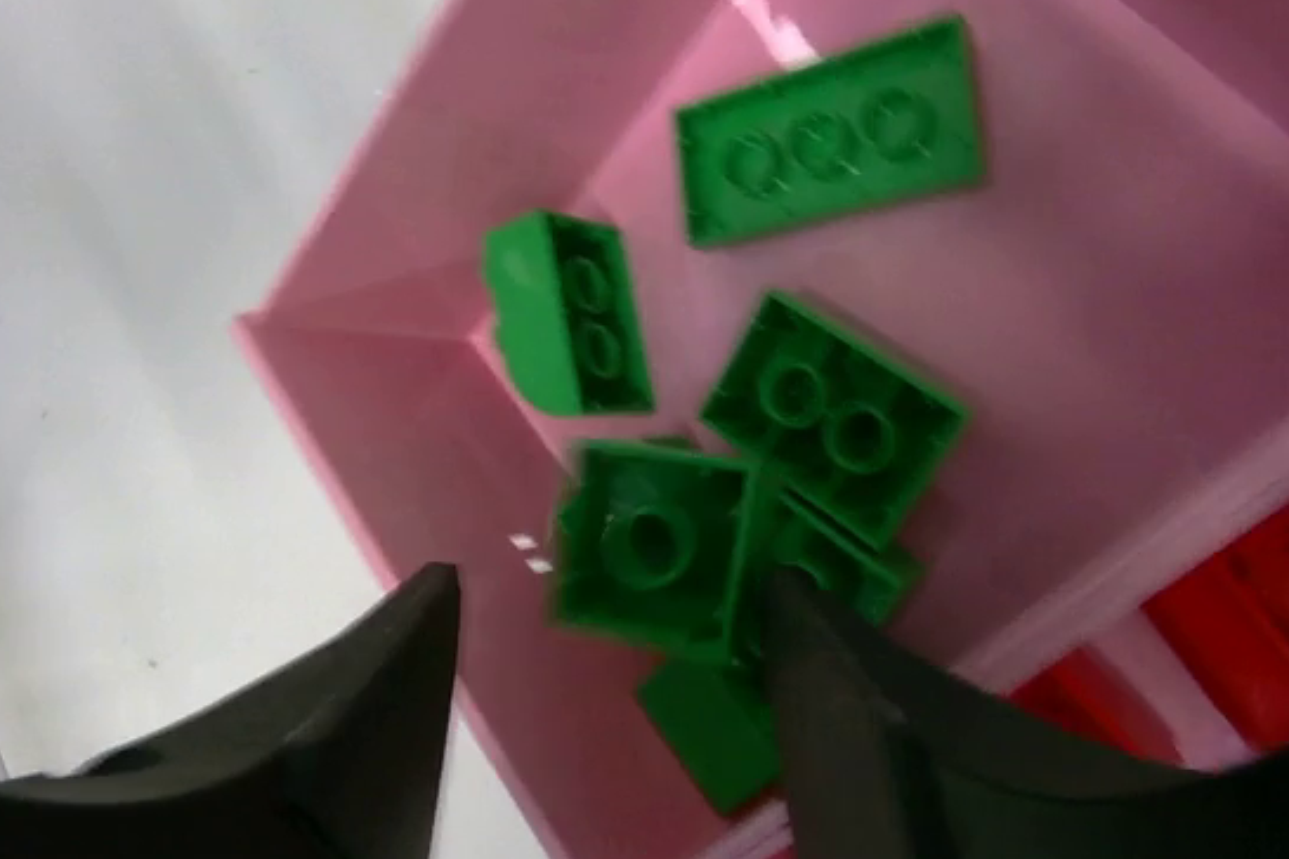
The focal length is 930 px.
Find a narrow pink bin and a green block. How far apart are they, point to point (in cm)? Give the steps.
Narrow pink bin: pixel (1141, 303), depth: about 17.4 cm
Green block: pixel (858, 130), depth: about 18.9 cm
Offset in the image plane: about 6.2 cm
Depth offset = 18.9 - 17.4 = 1.5 cm
Distance = sqrt(offset in the image plane^2 + depth offset^2) = sqrt(6.2^2 + 1.5^2) = 6.4 cm
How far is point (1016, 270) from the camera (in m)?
0.185
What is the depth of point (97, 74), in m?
0.370
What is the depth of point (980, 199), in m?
0.189
